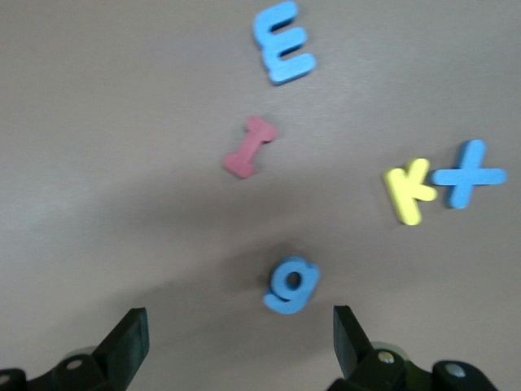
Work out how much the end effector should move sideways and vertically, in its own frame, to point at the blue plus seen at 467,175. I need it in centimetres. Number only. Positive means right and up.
(12.1, 7.0)
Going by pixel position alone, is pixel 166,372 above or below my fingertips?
below
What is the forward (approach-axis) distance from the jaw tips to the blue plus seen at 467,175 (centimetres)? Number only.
1.1
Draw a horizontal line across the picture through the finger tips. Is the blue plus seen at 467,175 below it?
no
